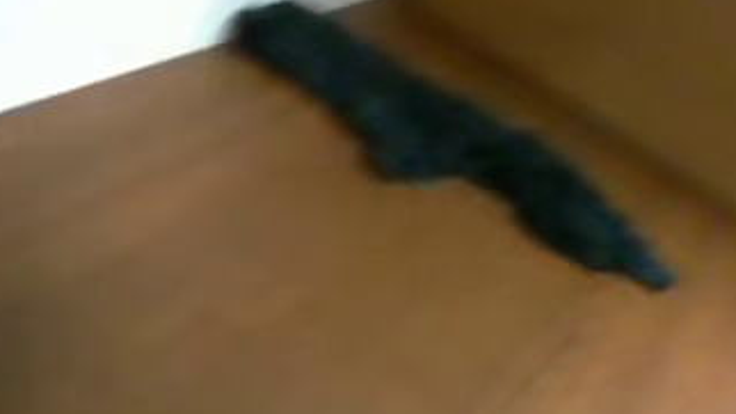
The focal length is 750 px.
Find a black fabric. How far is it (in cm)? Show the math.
Position in the image: (433, 138)
Edge pixels: (237, 29), (671, 278)
Apparent size = sqrt((671 - 237)^2 + (278 - 29)^2) = 500 px
True size ≈ 46.6 cm
Depth = focal length * true size / apparent size = 750 * 46.6 / 500 = 69.9 cm
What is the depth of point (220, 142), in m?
0.593
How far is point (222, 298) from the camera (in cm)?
47.8
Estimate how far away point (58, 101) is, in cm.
55.8
